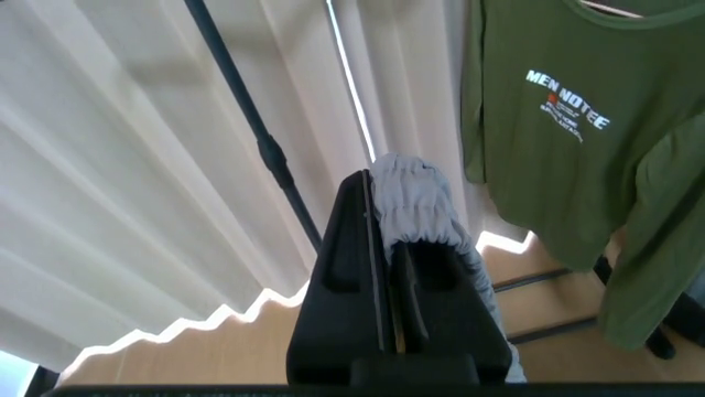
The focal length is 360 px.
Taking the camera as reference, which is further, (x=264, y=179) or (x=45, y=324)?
(x=45, y=324)

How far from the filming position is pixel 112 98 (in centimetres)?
69.0

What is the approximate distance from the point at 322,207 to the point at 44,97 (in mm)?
645

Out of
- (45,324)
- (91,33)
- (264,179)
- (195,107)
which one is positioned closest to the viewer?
(91,33)

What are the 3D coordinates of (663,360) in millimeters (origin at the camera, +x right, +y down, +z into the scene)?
(826, 422, 933)

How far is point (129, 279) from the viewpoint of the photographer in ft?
3.602

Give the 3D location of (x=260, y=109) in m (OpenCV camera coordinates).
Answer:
(-0.186, -0.188, 0.749)

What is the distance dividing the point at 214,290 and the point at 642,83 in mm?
1223

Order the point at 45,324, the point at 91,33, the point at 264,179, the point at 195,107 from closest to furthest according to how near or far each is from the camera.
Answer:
the point at 91,33
the point at 195,107
the point at 264,179
the point at 45,324

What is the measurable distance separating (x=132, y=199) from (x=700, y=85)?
1.047 m

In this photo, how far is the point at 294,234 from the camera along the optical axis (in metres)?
1.117

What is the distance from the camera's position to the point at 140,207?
897mm

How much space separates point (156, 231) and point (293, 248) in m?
0.404

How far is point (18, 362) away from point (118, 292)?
0.512m

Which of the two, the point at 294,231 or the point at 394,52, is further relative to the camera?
the point at 294,231

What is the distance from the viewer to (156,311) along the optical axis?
4.123 feet

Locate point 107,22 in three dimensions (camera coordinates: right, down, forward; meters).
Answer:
(-0.402, -0.294, 0.588)

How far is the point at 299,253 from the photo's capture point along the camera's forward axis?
3.920ft

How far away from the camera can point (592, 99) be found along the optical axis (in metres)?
0.531

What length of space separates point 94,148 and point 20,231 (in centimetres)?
33.8

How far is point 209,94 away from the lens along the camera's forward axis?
742mm

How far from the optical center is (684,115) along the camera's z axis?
1.394ft
